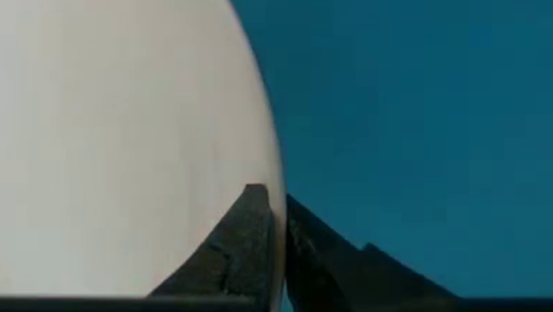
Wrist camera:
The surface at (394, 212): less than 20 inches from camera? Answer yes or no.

yes

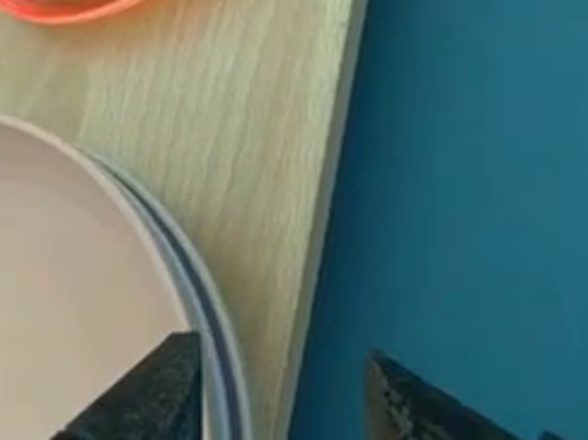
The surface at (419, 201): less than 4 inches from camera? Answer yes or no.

no

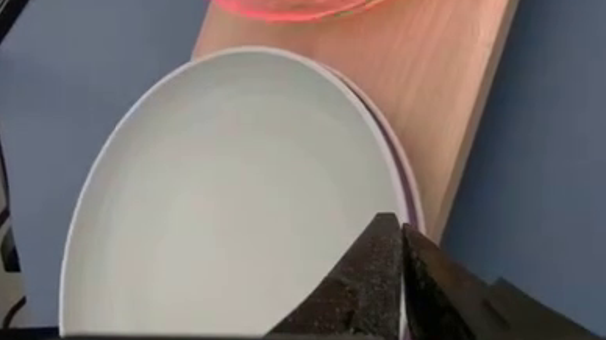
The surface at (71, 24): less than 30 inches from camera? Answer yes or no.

yes

